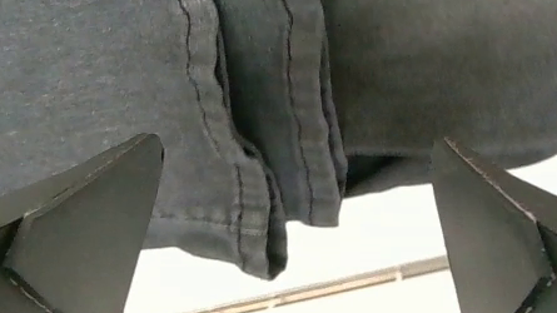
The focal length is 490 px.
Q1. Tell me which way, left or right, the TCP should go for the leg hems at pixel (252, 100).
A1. Left, I think.

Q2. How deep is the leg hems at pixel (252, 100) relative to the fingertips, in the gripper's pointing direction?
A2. That'd be 49 millimetres.

